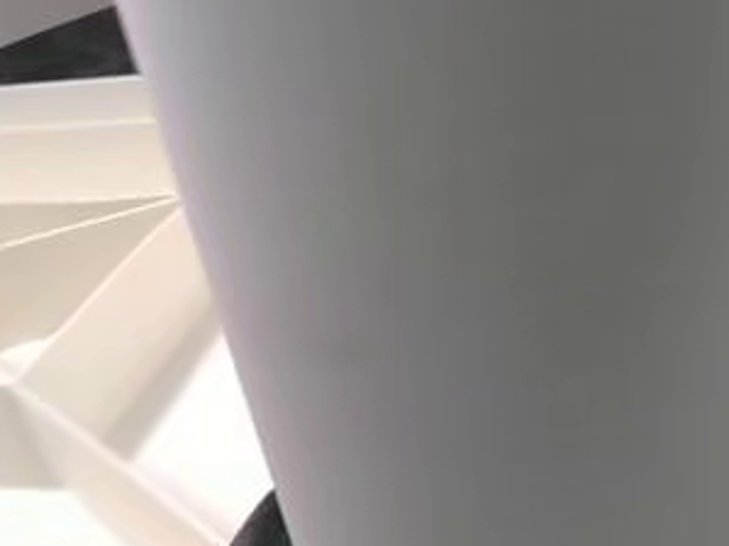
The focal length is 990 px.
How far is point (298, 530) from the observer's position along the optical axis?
57 millimetres

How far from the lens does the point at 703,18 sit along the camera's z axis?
0.138 ft

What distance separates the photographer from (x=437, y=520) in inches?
2.01

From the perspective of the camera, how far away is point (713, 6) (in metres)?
0.042
